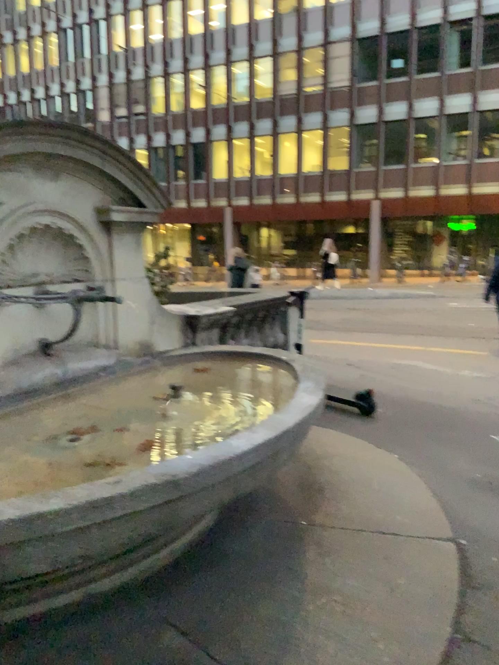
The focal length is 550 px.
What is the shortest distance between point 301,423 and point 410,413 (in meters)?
2.71

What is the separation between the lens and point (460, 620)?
2.33 meters

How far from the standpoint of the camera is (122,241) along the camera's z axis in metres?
3.62

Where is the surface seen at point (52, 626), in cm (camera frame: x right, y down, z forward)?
(-81, 125, 229)

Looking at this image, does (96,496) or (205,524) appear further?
(205,524)

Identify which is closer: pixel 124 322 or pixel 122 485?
pixel 122 485

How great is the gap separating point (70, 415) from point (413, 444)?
2.55 meters

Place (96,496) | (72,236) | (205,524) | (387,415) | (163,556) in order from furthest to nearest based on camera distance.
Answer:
(387,415), (72,236), (205,524), (163,556), (96,496)

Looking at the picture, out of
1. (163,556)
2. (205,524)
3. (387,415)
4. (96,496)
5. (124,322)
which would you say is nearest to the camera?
(96,496)

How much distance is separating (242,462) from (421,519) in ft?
4.67

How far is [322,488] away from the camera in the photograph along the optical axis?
3.54 m

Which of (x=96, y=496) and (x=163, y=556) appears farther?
(x=163, y=556)

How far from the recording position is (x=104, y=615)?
2355 millimetres

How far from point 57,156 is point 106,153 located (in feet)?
1.03

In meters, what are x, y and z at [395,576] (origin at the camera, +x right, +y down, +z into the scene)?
(0.69, 1.19, 2.62)

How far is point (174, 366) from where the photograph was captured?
4168mm

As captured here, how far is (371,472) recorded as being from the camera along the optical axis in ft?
12.4

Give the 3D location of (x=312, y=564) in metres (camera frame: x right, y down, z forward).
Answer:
(0.31, 1.18, 2.73)

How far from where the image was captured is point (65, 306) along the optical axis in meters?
3.34

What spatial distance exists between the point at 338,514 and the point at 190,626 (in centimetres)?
119

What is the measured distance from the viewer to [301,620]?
7.67 feet

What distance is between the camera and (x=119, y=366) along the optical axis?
3654mm

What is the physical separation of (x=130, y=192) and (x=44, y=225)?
65cm
